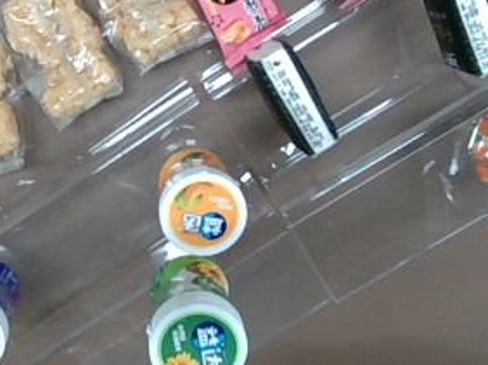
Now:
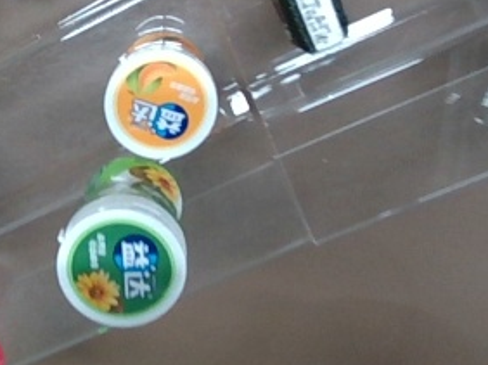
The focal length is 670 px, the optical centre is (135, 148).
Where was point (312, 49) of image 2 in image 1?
[311, 152]
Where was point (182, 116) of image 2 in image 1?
[221, 221]
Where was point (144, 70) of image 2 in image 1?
[188, 190]
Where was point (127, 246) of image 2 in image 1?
[201, 331]
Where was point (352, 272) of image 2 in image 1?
[368, 314]
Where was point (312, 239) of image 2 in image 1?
[333, 299]
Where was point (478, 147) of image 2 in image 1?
[455, 196]
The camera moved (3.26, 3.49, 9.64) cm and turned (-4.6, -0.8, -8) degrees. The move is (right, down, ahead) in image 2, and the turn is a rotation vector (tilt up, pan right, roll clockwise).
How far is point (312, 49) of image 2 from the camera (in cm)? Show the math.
In image 1: (311, 152)
Lens distortion: small
Corrected for the turn = (311, 152) rotated by (4.6, 0.8, 8) degrees = (323, 123)
Disparity in y = 123 - 49 = 74 px
Pixels from centre = 123 - 148 = -25 px
Depth = (focal length * move down - pixels from centre * move ahead) / disparity = (670 * 3.49 - (-25) * 9.64) / 74 = (2338.3 - (-241)) / 74 = 2579.3 / 74 = 34.9 cm
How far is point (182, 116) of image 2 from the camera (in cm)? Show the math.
In image 1: (221, 221)
Lens distortion: small
Corrected for the turn = (221, 221) rotated by (4.6, 0.8, 8) degrees = (223, 179)
Disparity in y = 179 - 116 = 63 px
Pixels from centre = 179 - 148 = 31 px
Depth = (focal length * move down - pixels from centre * move ahead) / disparity = (670 * 3.49 - 31 * 9.64) / 63 = (2338.3 - 298.84) / 63 = 2039.46 / 63 = 32.4 cm
